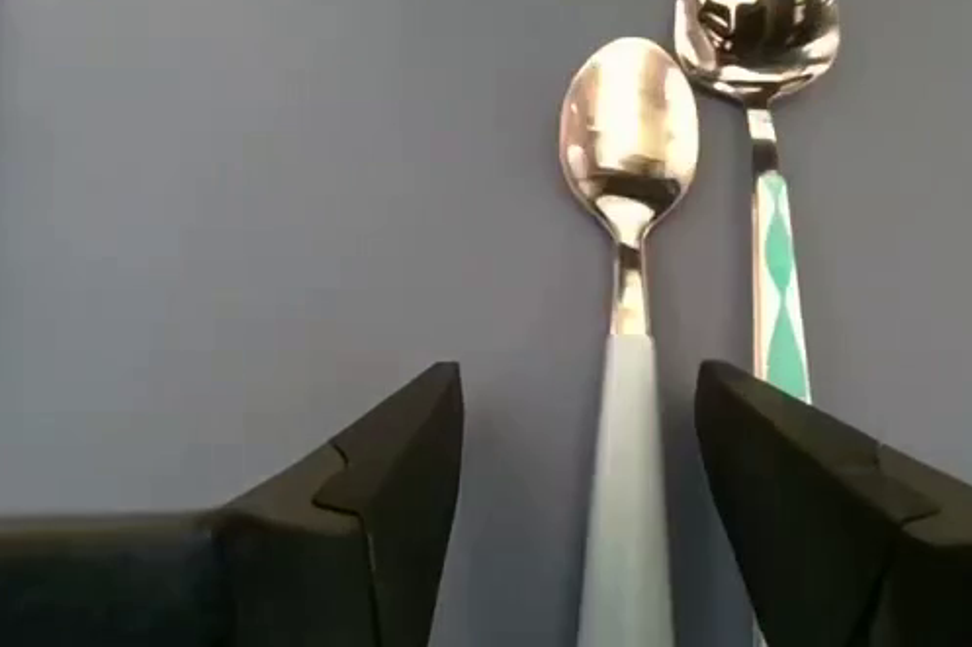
lateral offset of the spoon at column 630, row 112 from the gripper fingers? -> right: 1.2 centimetres
What is the up/down distance the TCP must travel in the tool frame to align with the spoon at column 630, row 112? -> up: 4.5 centimetres
